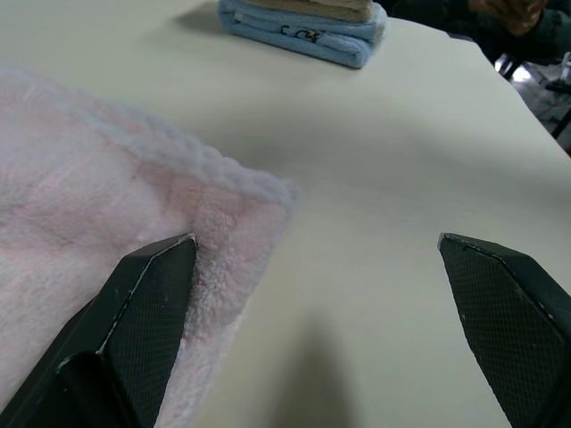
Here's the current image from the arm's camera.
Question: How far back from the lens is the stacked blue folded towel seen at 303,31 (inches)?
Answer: 13.2 in

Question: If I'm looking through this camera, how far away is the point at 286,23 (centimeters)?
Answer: 33.4 cm

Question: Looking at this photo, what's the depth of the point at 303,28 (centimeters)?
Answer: 33.4 cm

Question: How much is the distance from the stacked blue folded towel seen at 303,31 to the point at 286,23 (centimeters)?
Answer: 1.8 cm

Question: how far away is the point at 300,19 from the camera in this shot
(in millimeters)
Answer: 330 mm

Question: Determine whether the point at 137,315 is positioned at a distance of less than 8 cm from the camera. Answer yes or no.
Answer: yes

